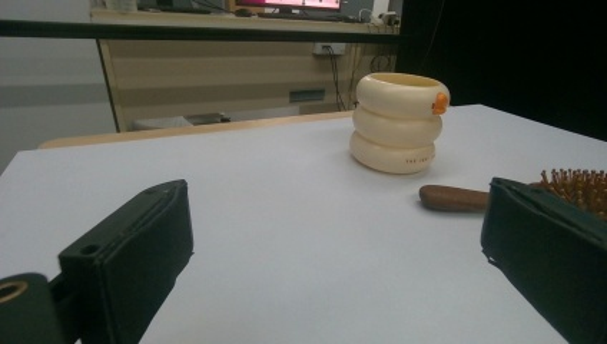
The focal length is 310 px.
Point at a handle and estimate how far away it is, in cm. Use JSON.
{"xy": [445, 198], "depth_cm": 28.6}
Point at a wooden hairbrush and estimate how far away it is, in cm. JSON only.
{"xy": [579, 185], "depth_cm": 28.8}
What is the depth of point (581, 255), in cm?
6.1
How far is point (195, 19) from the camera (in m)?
1.259
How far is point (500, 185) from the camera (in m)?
0.081
